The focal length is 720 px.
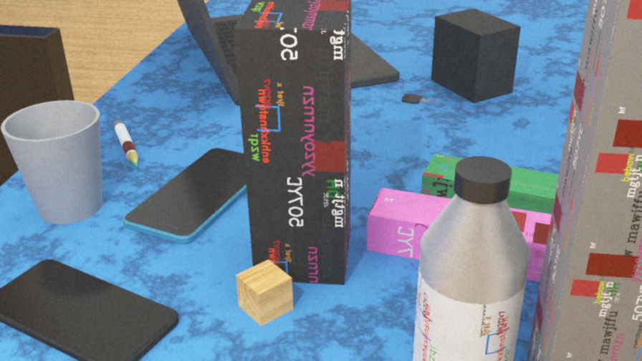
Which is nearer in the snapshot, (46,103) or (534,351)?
(534,351)

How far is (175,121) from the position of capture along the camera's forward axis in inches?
32.88

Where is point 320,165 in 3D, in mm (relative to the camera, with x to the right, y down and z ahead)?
(0, -11, 516)

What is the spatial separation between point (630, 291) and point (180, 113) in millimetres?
601

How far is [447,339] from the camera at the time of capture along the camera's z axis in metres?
0.414

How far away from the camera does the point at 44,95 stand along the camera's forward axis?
6.527 ft

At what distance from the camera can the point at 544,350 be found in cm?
41.5

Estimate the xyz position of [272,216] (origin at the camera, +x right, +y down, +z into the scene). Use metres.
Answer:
(-0.037, 0.027, 0.543)

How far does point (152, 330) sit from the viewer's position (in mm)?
516

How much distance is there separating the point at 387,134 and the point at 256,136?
0.312 metres

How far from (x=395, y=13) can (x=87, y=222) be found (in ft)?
2.262

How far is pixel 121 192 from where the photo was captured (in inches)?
27.53

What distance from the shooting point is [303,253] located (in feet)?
1.829

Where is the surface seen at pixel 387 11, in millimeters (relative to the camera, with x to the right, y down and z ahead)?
(110, -280, 1186)

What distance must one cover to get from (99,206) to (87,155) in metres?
0.063

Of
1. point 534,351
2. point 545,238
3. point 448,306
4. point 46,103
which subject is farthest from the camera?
point 46,103

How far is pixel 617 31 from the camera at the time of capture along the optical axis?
0.302 metres

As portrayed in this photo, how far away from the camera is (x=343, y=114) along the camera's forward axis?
49.4 cm

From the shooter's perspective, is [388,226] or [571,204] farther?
[388,226]

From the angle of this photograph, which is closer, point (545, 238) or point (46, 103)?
point (545, 238)

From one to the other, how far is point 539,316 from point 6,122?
47.1cm

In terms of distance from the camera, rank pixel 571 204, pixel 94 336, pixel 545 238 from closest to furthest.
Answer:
pixel 571 204 < pixel 94 336 < pixel 545 238

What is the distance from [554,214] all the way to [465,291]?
0.232 ft
